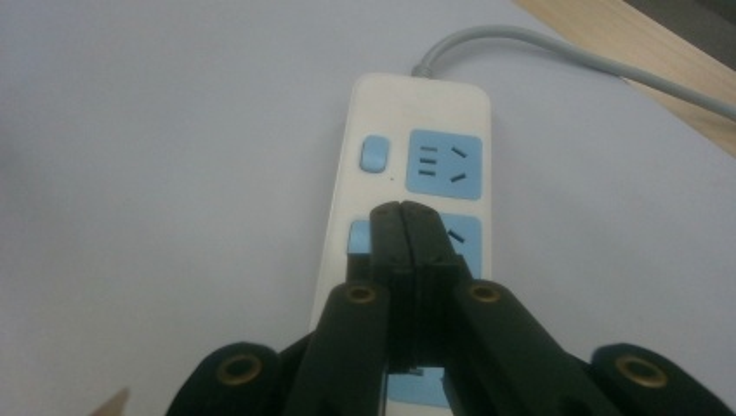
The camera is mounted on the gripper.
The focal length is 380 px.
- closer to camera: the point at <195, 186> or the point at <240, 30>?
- the point at <195, 186>
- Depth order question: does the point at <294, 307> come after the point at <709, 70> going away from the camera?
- no
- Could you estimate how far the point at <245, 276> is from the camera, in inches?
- 7.1 in
